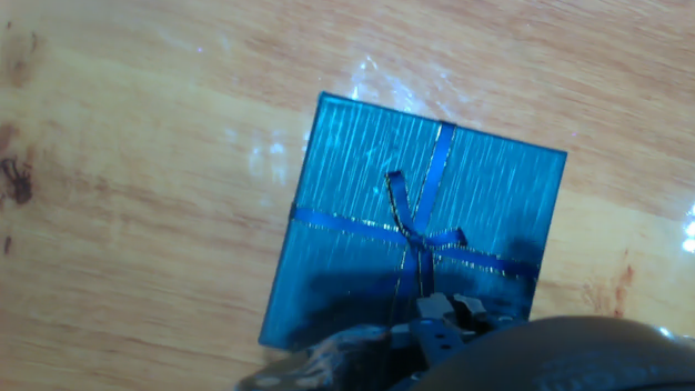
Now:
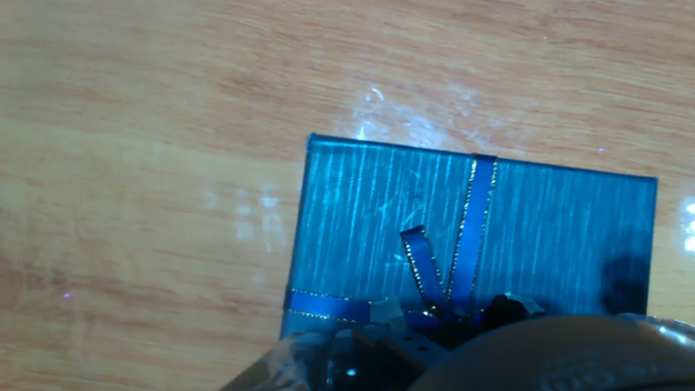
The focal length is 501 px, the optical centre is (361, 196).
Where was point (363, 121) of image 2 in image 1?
[359, 85]
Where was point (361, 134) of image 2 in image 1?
[356, 95]
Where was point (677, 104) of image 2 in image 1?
[604, 99]
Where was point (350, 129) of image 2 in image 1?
[348, 90]
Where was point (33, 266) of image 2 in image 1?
[82, 172]
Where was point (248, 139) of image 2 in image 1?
[265, 89]
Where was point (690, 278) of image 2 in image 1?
[593, 233]
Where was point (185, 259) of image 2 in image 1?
[207, 180]
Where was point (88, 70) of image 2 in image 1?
[136, 16]
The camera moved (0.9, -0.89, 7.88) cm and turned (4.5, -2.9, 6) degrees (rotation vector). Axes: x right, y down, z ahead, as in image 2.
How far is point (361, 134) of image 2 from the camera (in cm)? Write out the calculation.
Same point in image 1: (356, 95)
Lens distortion: small
Without the rotation = (356, 95) rotated by (-4.5, 2.9, -6) degrees = (373, 135)
Disparity in x = 373 - 361 = 12 px
Pixels from centre = 373 - 361 = 12 px
Depth = (focal length * move right - pixels from centre * move ahead) / disparity = (501 * 0.9 - 12 * 7.88) / 12 = (450.9 - 94.56) / 12 = 356.34 / 12 = 29.7 cm
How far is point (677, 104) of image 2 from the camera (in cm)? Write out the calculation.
Same point in image 1: (604, 99)
Lens distortion: small
Without the rotation = (604, 99) rotated by (-4.5, 2.9, -6) degrees = (623, 111)
Disparity in x = 623 - 677 = -54 px
Pixels from centre = 623 - 361 = 262 px
Depth = (focal length * move right - pixels from centre * move ahead) / disparity = (501 * 0.9 - 262 * 7.88) / (-54) = (450.9 - 2064.56) / (-54) = -1613.66 / (-54) = 29.9 cm
